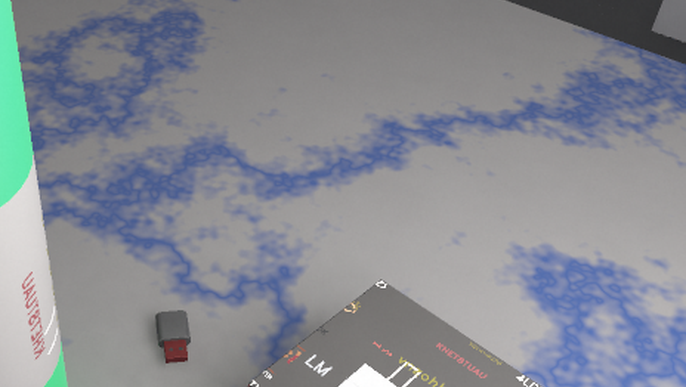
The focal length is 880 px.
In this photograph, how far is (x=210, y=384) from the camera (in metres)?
0.46

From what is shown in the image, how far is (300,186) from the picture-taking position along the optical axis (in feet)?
1.94

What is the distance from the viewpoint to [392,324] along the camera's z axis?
0.44 m

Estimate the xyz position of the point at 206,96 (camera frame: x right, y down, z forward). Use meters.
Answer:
(-0.103, -0.073, 0.661)

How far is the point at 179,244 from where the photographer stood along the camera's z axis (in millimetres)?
535

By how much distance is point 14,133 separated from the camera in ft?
1.02

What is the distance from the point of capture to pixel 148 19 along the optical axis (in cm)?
74.0

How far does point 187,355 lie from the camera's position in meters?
0.46

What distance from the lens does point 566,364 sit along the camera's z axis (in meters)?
0.50

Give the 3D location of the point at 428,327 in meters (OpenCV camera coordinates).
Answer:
(0.042, 0.066, 0.442)

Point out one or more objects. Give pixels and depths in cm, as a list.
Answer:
- plug (173, 334): 46.8 cm
